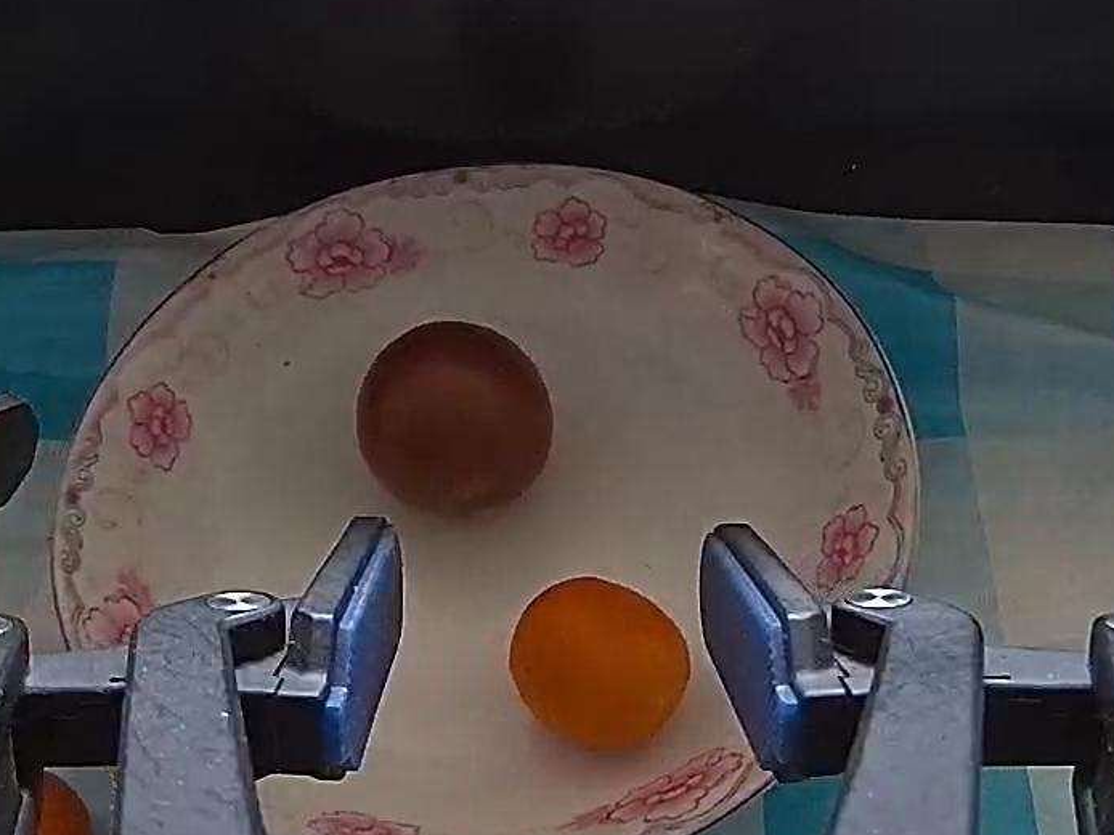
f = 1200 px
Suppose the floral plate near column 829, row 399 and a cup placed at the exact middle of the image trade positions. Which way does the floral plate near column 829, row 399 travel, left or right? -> left
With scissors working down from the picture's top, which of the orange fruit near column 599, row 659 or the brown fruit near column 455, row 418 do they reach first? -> the brown fruit
